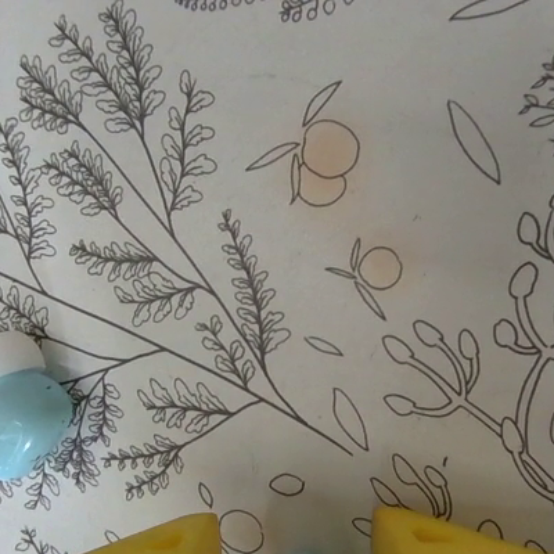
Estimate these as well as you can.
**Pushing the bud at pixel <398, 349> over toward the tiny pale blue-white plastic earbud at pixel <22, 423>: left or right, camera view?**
Left.

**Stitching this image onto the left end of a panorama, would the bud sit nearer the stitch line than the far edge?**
Yes.

